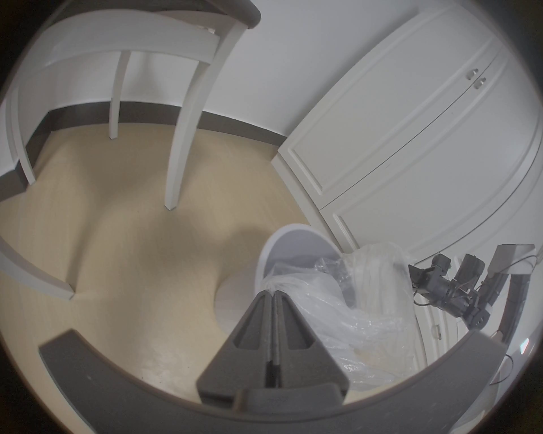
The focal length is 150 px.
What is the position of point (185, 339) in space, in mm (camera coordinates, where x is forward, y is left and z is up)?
(221, 178, -256)

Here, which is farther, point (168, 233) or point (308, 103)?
point (308, 103)

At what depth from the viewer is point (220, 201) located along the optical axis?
47.1 cm

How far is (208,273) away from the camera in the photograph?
0.33m

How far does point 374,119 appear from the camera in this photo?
42.1 centimetres

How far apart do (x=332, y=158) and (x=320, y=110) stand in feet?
0.79

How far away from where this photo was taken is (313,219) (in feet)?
2.31

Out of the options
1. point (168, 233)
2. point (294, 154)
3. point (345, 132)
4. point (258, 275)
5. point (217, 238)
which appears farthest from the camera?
point (294, 154)

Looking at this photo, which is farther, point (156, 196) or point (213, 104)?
point (213, 104)

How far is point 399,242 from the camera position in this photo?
441 mm

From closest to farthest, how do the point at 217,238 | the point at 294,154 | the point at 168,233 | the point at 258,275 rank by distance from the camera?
1. the point at 258,275
2. the point at 168,233
3. the point at 217,238
4. the point at 294,154

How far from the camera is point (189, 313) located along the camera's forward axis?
0.26 metres

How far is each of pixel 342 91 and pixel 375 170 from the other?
0.38 m

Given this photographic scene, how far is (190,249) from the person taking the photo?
0.34 m

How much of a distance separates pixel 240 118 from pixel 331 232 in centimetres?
73.7

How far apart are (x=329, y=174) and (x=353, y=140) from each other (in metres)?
0.18

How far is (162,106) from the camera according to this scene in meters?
0.40

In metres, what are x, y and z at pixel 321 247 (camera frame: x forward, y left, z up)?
(0.269, -0.098, -0.060)

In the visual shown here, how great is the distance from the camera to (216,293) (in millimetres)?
306

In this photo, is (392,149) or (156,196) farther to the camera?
(392,149)

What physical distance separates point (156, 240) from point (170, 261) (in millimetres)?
61

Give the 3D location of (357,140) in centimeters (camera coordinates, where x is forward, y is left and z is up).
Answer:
(48.7, -34.5, 30.6)

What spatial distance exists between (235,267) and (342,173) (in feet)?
1.77
